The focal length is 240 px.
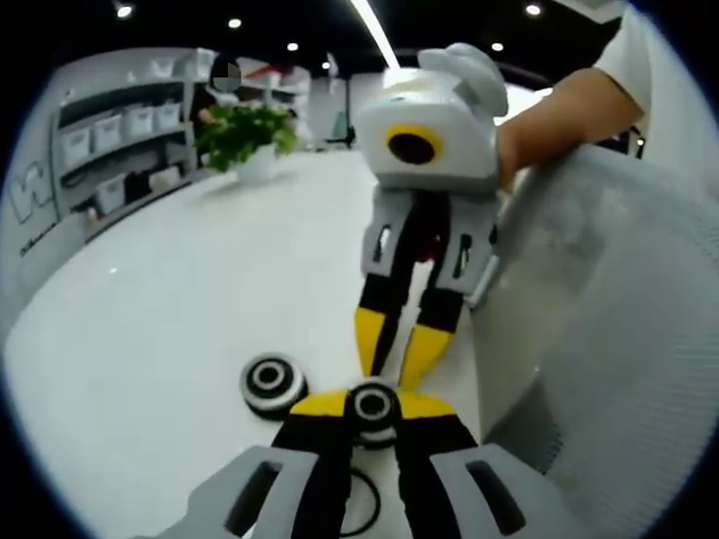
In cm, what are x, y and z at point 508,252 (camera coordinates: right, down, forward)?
(15.0, -1.8, 21.1)

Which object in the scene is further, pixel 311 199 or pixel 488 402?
pixel 311 199

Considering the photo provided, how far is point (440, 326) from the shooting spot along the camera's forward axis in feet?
0.40

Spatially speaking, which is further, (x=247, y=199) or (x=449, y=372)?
(x=247, y=199)

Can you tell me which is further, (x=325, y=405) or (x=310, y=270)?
(x=310, y=270)

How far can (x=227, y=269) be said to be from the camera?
0.27 metres

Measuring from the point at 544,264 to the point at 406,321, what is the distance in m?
0.13

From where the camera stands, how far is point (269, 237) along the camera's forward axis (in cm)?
34.3

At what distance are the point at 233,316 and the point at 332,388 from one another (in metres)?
0.12

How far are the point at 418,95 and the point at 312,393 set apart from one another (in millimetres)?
174

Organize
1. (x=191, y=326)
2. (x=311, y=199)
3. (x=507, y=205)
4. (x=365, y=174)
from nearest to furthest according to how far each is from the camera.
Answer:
1. (x=191, y=326)
2. (x=507, y=205)
3. (x=311, y=199)
4. (x=365, y=174)

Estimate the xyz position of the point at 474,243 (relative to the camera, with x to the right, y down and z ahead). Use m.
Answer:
(0.062, -0.015, 0.121)

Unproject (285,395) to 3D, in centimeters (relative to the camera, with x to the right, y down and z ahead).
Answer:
(-4.2, 7.0, 11.8)

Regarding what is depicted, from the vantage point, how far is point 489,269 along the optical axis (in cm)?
11.7

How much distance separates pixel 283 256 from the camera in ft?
0.96

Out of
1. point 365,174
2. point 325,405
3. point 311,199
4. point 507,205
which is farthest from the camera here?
point 365,174

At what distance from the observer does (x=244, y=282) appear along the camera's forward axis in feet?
0.81

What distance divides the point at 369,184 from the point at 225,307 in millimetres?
516

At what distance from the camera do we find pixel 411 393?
10.3cm

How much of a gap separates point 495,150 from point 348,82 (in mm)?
2180

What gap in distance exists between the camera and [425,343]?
0.400 ft

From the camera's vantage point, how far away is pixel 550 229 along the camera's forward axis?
6.33 inches

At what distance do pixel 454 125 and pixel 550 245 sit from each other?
0.14m
